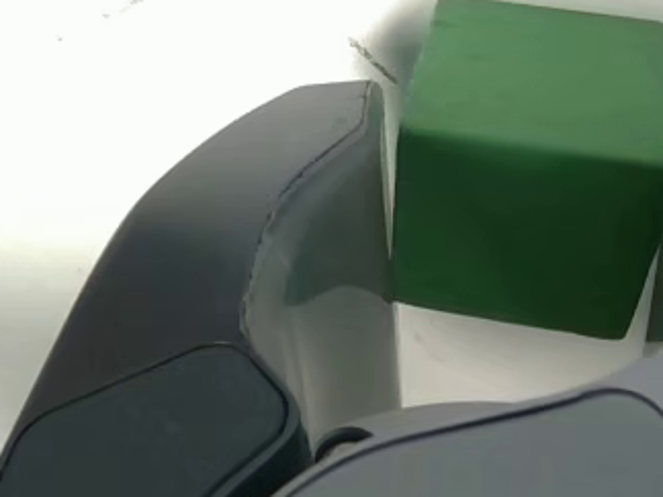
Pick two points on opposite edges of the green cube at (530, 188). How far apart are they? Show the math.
Physical size ≈ 5.3 cm
Edge pixels: (509, 319), (560, 11)
Size in pixels = √((560 − 509)² + (319 − 11)²) = 312 px
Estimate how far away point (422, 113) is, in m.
0.112
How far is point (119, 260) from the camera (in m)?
0.086
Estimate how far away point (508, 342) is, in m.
0.202
